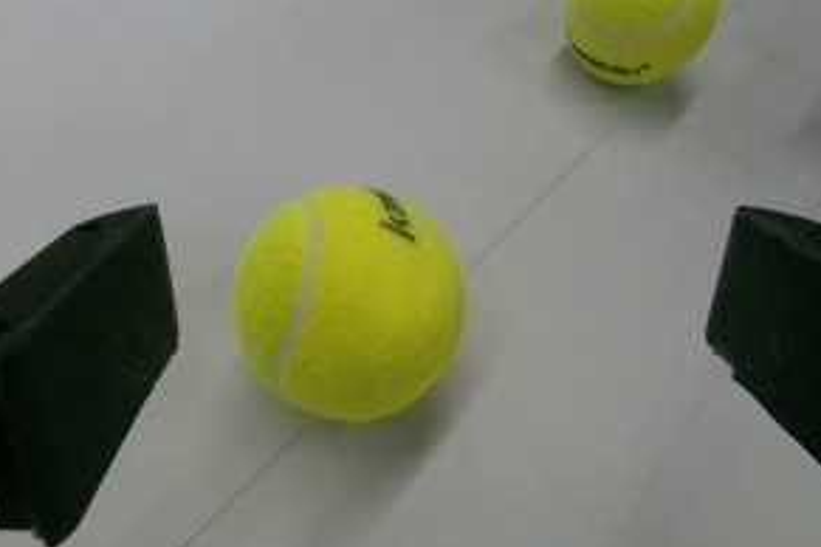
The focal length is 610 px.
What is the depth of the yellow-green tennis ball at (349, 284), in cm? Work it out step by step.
Physical size: about 6.0 cm
Endpoints: (349, 187), (349, 418)
Apparent size = 418 - 187 = 231 px
Depth = focal length * physical size / apparent size = 610 * 6.0 / 231 = 15.8 cm
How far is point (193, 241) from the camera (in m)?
0.221
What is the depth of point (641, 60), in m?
0.269
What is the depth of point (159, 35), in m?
0.283
